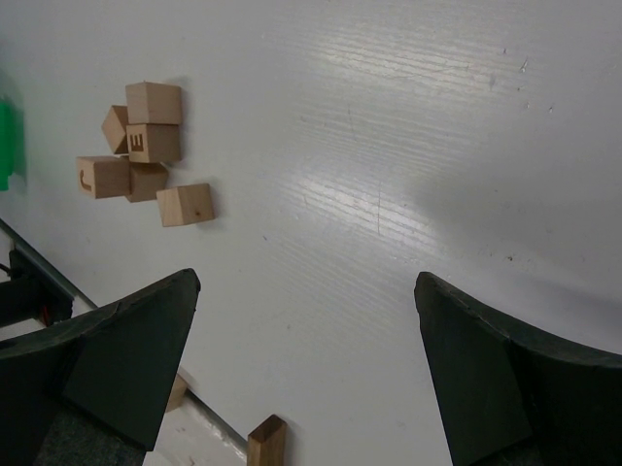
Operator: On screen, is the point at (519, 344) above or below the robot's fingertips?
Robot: Below
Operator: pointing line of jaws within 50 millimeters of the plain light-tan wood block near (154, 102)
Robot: No
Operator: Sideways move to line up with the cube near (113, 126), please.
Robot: Left: 170 millimeters
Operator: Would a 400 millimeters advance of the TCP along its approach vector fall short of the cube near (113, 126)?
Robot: No
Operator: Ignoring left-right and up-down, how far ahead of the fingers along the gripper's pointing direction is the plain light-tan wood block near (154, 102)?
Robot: 179 millimeters
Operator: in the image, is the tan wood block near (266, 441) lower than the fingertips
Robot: Yes
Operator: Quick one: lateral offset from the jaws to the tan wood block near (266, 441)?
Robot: Left: 34 millimeters
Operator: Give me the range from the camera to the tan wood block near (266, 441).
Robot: 288 millimeters
